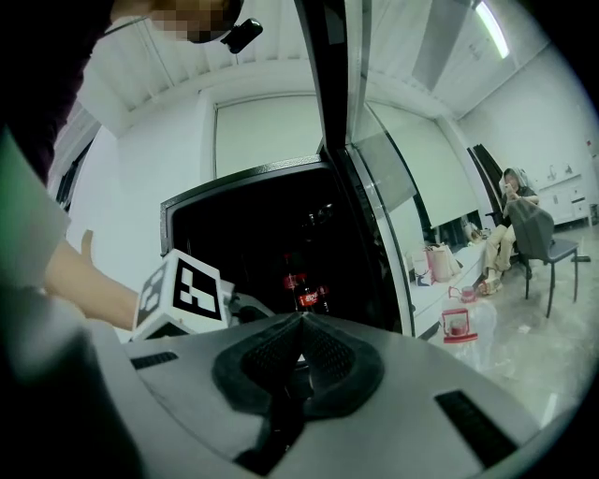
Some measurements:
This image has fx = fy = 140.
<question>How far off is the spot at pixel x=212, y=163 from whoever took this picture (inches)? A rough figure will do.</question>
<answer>Around 37 inches</answer>
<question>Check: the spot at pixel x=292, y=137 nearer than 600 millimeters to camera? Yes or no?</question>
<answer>No</answer>
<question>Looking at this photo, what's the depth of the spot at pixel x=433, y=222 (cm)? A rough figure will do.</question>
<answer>Around 116 centimeters</answer>
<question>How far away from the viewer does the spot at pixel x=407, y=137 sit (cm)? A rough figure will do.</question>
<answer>Around 132 centimeters</answer>
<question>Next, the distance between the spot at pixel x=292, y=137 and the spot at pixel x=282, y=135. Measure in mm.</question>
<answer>Around 92 millimeters</answer>
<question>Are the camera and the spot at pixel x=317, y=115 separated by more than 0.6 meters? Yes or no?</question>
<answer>Yes</answer>
